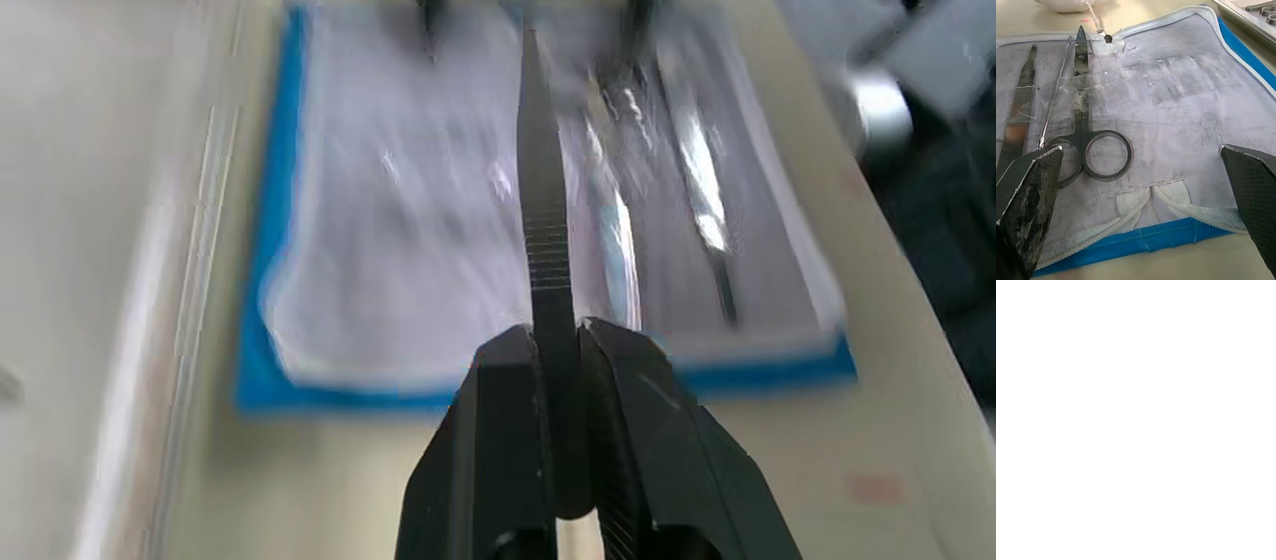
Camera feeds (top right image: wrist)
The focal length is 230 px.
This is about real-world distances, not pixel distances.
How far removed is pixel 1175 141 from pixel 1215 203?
0.109ft

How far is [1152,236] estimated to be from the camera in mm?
84

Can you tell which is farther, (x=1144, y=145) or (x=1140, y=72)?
(x=1140, y=72)

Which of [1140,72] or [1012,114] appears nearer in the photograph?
[1012,114]

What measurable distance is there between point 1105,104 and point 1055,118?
0.029m

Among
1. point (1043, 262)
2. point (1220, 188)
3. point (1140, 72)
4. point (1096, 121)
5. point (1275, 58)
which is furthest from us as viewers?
point (1275, 58)

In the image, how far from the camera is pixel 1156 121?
120 mm

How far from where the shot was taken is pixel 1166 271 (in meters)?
0.077

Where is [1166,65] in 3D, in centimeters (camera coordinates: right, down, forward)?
(1.9, -4.9, 15.0)

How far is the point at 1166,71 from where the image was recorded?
146mm

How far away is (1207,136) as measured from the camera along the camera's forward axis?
0.114 meters

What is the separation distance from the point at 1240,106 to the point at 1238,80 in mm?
22

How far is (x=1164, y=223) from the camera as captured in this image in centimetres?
8.7

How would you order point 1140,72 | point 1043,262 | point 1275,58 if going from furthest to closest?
1. point 1275,58
2. point 1140,72
3. point 1043,262

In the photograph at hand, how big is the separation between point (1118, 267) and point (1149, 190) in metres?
0.031

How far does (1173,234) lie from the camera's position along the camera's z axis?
0.280 ft

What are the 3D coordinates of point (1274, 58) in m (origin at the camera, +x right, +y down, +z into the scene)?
(0.101, -0.060, 0.172)

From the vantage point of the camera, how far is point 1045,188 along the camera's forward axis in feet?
0.254

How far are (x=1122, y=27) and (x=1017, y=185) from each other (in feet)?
0.585

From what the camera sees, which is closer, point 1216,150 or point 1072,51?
point 1216,150

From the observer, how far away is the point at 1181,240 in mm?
84

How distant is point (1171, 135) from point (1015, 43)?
0.483ft

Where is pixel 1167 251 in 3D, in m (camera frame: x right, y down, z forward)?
(0.011, 0.040, 0.082)
